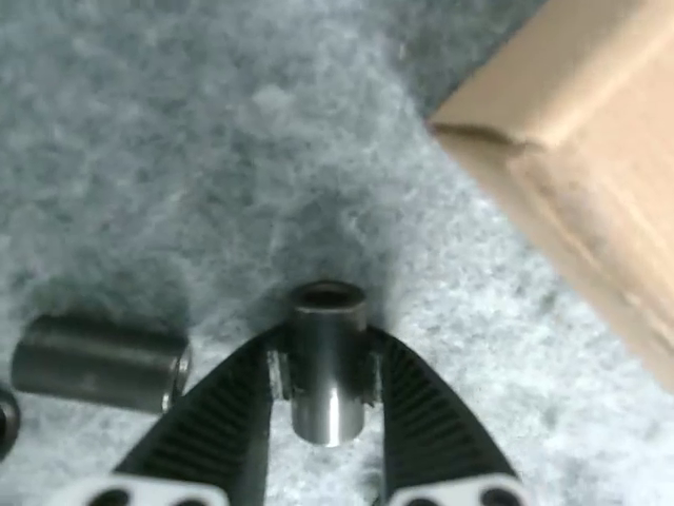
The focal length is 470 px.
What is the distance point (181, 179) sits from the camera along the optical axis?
0.310ft

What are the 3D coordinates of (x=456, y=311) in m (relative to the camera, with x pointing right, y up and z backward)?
(0.023, -0.013, -0.104)

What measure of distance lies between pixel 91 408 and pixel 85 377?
1.01 inches

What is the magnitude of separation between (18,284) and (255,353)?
0.054 meters

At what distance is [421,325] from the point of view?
10.5 centimetres

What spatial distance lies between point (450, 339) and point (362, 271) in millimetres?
26

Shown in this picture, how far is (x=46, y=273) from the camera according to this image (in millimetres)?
101

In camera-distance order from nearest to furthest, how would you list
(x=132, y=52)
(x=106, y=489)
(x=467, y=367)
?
(x=106, y=489) → (x=132, y=52) → (x=467, y=367)

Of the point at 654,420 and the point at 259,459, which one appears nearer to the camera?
the point at 259,459

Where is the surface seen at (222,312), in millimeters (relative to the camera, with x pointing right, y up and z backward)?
(-28, -13, -104)

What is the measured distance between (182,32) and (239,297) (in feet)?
0.173

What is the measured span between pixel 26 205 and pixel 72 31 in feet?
0.117

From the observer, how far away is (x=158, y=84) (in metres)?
0.089

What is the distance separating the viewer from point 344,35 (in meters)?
0.086

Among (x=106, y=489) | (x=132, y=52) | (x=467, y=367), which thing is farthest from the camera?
(x=467, y=367)

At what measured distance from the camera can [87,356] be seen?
0.301 ft

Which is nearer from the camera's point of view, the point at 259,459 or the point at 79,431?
the point at 259,459

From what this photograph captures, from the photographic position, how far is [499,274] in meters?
0.100

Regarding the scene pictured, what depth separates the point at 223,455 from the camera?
3.13 inches

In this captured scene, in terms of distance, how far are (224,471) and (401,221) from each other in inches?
2.19

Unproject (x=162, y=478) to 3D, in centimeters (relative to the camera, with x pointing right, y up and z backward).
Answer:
(-2.8, -3.4, -7.2)

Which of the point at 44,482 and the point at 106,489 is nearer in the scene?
the point at 106,489

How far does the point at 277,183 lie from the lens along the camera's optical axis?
0.095 m
